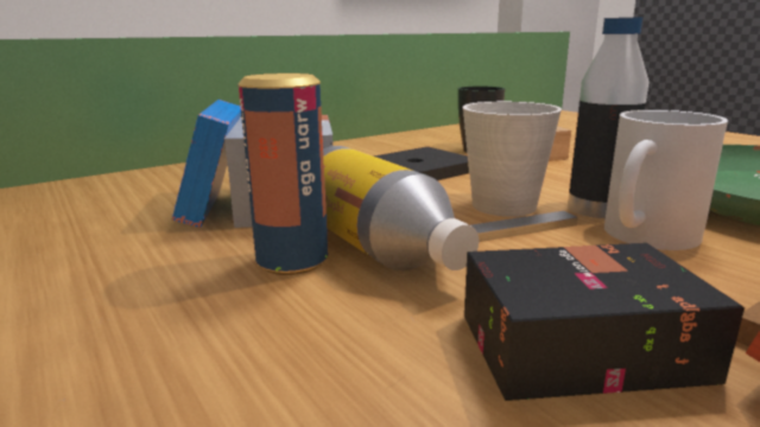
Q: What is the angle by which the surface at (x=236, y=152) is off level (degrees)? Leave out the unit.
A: 90
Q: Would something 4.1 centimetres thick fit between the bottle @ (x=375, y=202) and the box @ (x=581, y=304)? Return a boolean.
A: False
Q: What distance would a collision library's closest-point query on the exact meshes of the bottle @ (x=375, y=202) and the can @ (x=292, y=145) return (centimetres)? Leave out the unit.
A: 0.5
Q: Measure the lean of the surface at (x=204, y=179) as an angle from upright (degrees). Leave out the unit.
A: 0
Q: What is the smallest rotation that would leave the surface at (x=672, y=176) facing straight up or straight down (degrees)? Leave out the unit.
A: 90
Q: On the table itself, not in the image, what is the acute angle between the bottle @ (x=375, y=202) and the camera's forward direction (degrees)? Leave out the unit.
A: 32
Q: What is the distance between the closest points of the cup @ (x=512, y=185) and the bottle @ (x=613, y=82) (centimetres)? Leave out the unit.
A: 1.6
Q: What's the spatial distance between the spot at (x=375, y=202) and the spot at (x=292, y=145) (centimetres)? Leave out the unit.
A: 6.5
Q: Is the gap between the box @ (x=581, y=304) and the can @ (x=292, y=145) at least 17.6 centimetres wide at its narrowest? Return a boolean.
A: False
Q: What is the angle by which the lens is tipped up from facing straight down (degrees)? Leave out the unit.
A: 71
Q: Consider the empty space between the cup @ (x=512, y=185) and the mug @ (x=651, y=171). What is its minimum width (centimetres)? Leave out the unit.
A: 5.0
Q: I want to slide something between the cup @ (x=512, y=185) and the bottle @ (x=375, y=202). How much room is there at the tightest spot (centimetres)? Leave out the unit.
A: 8.6
